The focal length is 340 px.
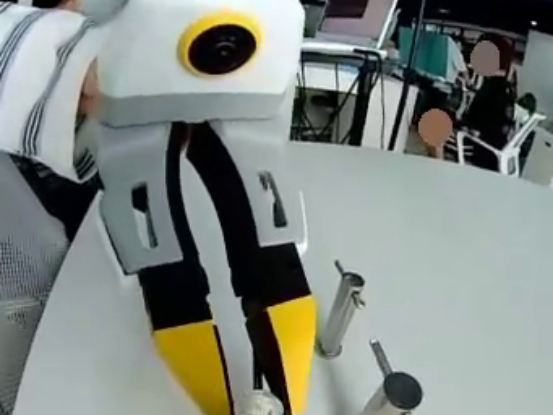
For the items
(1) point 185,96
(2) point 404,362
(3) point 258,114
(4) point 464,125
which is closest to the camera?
(1) point 185,96

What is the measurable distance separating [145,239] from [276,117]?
0.08 metres

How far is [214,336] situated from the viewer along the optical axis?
4.22 inches

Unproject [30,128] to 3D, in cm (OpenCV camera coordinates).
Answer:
(-13.7, -5.5, 15.8)

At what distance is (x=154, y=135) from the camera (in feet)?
0.42

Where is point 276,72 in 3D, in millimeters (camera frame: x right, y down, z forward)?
(1, -51, 122)

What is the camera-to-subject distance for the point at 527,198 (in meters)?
0.59

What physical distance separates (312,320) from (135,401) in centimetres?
12.0

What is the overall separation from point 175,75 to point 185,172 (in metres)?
0.33

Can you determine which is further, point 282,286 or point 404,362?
point 404,362

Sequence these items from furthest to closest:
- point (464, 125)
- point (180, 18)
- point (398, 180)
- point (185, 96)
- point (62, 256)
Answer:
point (464, 125)
point (398, 180)
point (62, 256)
point (185, 96)
point (180, 18)

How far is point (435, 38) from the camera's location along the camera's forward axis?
1.50m

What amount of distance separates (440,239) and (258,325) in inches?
12.40

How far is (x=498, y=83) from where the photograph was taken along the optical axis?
1649 millimetres

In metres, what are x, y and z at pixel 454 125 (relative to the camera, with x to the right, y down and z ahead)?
(1.050, -0.536, 1.814)

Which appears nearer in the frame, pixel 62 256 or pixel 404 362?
pixel 404 362

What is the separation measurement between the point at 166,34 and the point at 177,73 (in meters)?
0.02

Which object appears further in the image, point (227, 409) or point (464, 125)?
point (464, 125)

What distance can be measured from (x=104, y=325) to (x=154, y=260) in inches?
5.33

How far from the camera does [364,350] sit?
0.22 m

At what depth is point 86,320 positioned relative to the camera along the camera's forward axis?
8.14 inches

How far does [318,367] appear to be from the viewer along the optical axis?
20.0 centimetres

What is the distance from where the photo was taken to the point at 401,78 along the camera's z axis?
174.5 cm
